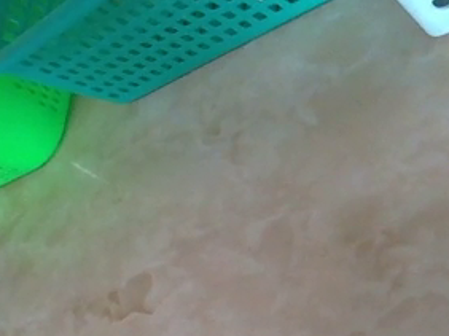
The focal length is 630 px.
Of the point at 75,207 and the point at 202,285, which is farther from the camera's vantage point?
the point at 75,207

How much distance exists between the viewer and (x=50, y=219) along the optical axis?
0.466m

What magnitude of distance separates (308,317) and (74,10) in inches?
7.37

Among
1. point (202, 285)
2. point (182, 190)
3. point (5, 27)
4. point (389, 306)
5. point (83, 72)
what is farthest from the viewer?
point (5, 27)

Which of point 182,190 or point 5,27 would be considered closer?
point 182,190

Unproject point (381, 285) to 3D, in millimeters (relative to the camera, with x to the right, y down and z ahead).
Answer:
(64, 48, 255)

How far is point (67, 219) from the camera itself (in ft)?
1.467

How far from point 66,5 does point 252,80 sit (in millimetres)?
111

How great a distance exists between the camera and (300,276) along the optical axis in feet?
0.934

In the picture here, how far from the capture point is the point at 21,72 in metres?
0.392

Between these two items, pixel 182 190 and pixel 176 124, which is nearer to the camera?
pixel 182 190

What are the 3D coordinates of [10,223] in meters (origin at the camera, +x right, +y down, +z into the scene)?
(-0.177, 0.046, 0.508)

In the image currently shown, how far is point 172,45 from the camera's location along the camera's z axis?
15.03 inches

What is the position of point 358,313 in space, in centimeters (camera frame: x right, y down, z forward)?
(5.5, 6.0, 25.6)

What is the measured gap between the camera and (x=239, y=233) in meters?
0.323

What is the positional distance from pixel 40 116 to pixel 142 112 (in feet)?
0.304

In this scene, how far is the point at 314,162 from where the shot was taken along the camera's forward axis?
31.0 cm

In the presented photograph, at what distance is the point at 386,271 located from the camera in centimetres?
25.6

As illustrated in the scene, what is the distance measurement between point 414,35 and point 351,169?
0.227 feet

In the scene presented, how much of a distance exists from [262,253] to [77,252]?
0.542 feet

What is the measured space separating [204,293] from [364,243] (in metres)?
0.093

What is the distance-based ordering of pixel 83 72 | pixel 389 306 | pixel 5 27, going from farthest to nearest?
pixel 5 27
pixel 83 72
pixel 389 306

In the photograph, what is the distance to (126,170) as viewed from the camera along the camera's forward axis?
42.1cm
